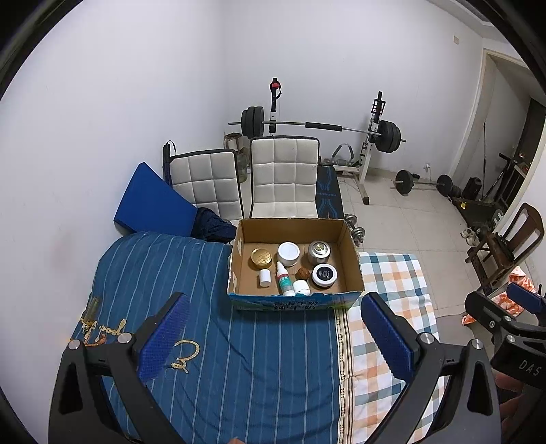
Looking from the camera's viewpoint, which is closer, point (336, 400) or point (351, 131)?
point (336, 400)

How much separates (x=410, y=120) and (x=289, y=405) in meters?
2.581

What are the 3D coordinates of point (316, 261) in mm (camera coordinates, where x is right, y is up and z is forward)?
(122, -88, 607)

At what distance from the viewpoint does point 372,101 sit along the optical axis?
1.660 metres

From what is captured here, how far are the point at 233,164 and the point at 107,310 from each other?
33.46 inches

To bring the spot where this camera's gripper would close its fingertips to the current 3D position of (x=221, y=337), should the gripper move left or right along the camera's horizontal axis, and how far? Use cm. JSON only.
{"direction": "left", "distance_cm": 13.7}

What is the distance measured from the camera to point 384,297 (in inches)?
21.75

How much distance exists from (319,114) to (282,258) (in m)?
1.814

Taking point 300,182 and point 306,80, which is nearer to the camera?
point 300,182

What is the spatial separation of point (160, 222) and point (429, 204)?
264.3 cm

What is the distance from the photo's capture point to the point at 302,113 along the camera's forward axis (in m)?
1.848

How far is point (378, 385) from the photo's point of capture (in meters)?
0.379

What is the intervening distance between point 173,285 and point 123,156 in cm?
54.8

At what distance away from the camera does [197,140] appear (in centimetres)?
129.6

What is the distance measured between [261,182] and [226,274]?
0.730m

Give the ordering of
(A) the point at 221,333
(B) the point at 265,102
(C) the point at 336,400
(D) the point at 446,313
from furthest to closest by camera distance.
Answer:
(B) the point at 265,102 → (D) the point at 446,313 → (A) the point at 221,333 → (C) the point at 336,400

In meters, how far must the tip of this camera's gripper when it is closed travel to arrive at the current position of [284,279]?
0.453

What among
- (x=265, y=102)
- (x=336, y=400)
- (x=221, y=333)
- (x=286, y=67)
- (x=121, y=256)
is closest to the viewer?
(x=336, y=400)

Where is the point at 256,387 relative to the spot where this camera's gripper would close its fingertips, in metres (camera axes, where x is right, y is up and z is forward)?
(-0.044, -0.335, 0.266)

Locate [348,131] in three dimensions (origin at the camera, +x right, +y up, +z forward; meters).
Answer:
(0.759, 1.038, 1.898)

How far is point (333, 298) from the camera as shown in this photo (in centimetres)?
47.3

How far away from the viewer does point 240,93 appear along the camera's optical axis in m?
1.713

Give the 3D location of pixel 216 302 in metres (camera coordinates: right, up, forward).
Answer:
(-0.165, -0.198, 0.549)

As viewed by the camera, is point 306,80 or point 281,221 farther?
point 306,80

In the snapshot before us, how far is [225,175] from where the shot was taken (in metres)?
1.027

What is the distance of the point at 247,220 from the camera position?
24.45 inches

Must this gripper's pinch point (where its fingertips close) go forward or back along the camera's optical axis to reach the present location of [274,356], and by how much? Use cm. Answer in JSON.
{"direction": "forward", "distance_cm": 32.3}
